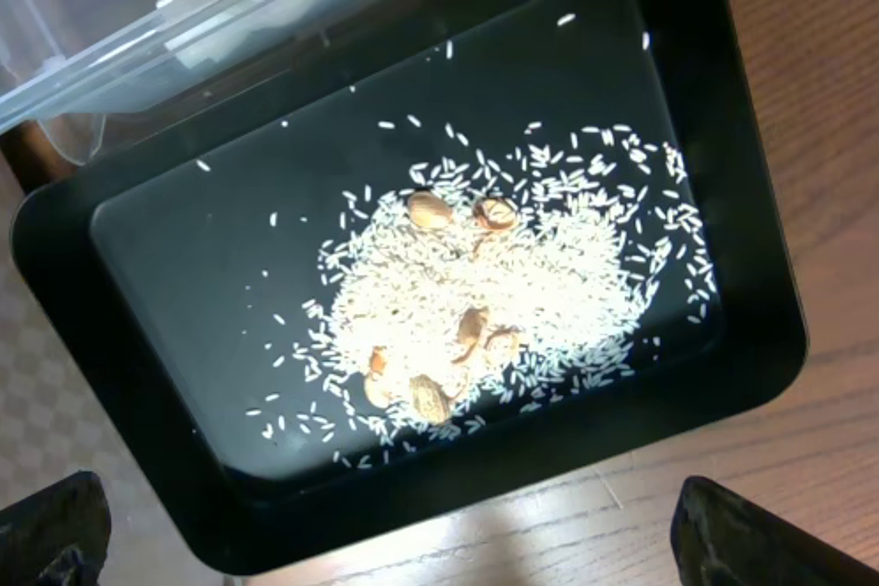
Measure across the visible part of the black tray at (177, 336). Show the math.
True size ≈ 26.9 cm
Opposite edges: (86, 376), (760, 144)
Apparent size = √((760 - 86)² + (376 - 144)²) = 713 px
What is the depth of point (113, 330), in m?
0.254
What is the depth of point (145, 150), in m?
0.216
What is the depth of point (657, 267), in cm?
24.8
